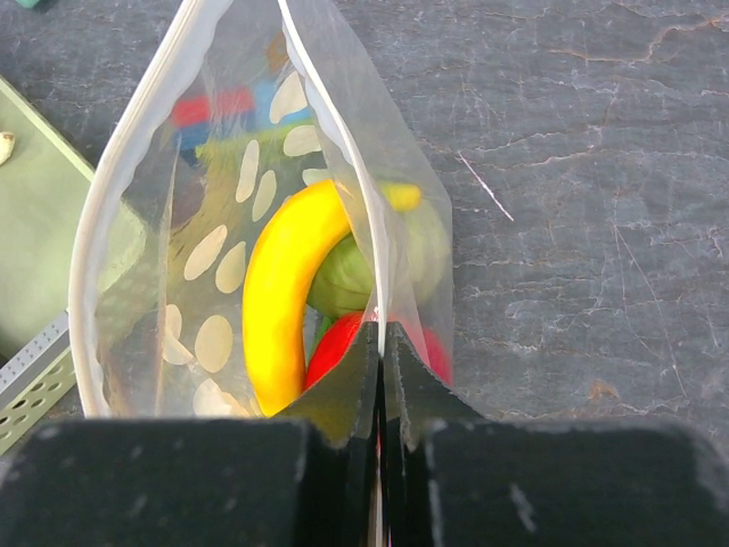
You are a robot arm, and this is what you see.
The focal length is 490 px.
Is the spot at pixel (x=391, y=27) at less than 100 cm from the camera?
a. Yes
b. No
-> a
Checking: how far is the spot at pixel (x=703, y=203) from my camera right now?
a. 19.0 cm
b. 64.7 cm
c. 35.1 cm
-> c
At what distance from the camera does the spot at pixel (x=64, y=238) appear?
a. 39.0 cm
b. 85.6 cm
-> a
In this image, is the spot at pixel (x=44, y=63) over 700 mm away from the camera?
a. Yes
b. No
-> b
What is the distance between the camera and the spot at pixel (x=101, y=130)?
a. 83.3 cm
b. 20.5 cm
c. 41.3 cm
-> c
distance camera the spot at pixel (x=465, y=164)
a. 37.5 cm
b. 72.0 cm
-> a
